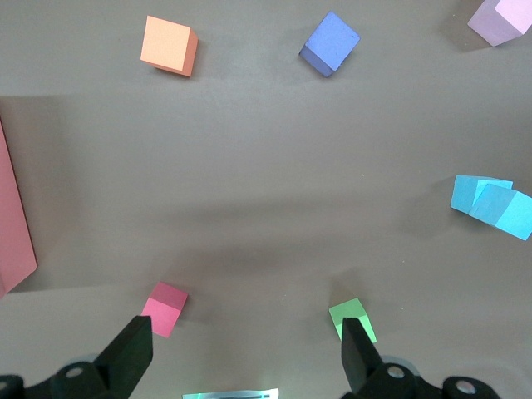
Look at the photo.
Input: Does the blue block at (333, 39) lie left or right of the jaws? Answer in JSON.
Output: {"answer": "right"}
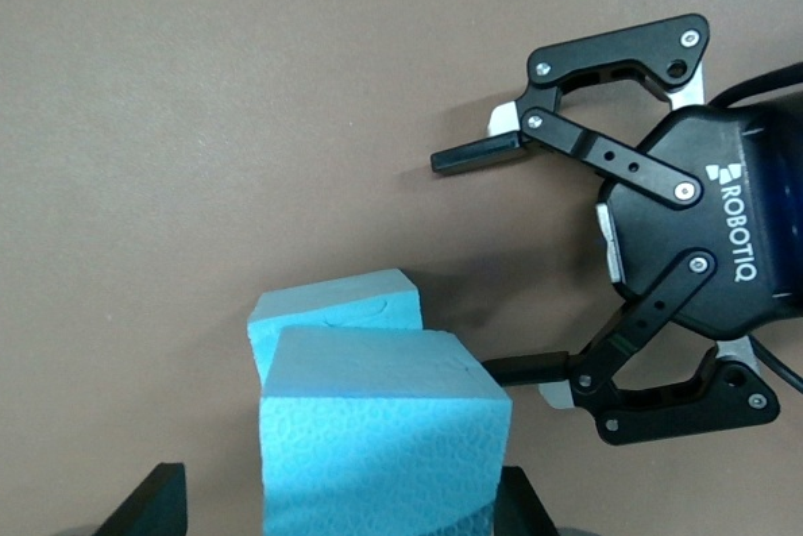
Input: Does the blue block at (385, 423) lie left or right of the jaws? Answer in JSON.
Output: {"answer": "right"}
